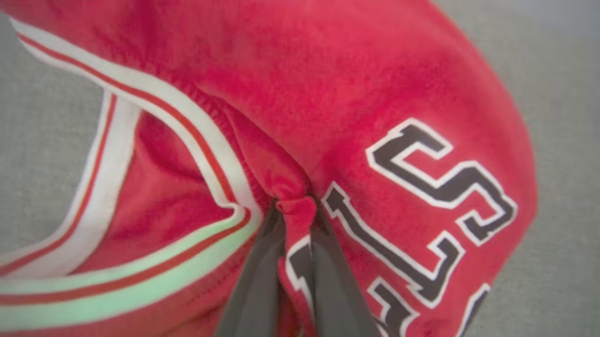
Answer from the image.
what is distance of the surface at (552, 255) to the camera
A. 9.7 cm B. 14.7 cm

B. 14.7 cm

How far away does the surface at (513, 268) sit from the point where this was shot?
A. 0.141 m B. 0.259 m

A. 0.141 m

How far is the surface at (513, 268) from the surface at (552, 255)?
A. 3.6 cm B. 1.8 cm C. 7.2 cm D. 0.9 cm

A. 3.6 cm

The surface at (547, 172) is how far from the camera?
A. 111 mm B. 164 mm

B. 164 mm

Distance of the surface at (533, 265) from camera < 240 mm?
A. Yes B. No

A. Yes

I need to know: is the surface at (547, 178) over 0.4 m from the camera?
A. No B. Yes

A. No

